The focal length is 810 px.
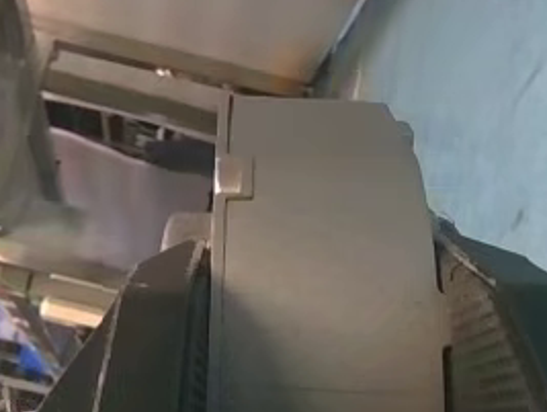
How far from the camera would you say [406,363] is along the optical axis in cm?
8.4

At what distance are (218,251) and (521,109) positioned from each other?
304 mm

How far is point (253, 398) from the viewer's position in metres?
0.08

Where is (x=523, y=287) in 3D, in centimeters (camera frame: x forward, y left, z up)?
(7.8, -2.3, -0.8)

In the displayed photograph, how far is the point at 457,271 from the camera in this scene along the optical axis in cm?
8.6

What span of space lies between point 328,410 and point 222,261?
0.063 ft

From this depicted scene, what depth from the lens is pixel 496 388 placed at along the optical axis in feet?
0.24

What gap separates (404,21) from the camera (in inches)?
25.94

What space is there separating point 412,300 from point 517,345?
1.7 cm

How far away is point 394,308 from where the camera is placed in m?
0.09

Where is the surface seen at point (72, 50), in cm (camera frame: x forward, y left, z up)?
(100.7, 25.4, 19.7)

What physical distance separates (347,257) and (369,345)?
0.01m

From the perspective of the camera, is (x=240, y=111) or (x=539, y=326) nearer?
(x=539, y=326)

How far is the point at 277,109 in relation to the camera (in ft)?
0.34

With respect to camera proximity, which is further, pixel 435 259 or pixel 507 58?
pixel 507 58

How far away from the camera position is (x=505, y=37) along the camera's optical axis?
1.347ft
